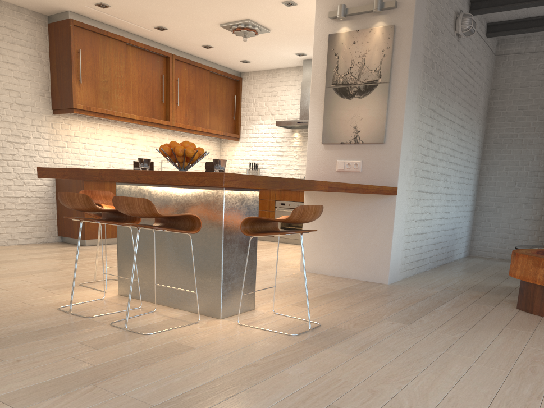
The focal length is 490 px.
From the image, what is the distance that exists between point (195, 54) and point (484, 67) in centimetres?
418

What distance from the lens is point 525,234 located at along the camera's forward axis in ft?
22.9

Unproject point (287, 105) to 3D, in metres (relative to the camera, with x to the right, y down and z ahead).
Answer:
(0.26, -1.61, 8.56)

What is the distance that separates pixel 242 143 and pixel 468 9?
4.30 metres

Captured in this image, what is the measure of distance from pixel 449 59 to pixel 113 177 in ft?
13.3

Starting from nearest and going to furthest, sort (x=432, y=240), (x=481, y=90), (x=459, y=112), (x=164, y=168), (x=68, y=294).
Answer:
(x=68, y=294), (x=432, y=240), (x=459, y=112), (x=481, y=90), (x=164, y=168)

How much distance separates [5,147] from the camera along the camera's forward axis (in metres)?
6.12

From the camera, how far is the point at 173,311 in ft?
10.7

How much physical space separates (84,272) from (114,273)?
267mm

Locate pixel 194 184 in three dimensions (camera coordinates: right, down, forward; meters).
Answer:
(-0.41, -0.10, 2.68)

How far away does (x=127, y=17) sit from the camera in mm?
6496

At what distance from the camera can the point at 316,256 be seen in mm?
5095

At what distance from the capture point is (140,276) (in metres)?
3.54

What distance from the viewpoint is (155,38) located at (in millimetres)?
7307

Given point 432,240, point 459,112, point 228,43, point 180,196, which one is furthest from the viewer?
point 228,43

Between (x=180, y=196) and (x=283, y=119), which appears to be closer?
(x=180, y=196)

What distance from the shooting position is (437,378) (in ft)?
7.28

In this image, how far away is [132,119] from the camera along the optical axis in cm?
714

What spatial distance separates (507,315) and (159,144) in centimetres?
604

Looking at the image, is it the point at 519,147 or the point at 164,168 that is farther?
the point at 164,168

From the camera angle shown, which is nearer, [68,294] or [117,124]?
[68,294]

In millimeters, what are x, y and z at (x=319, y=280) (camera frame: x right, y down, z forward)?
(459, 737, 4706)

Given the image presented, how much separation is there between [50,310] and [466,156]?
544 centimetres
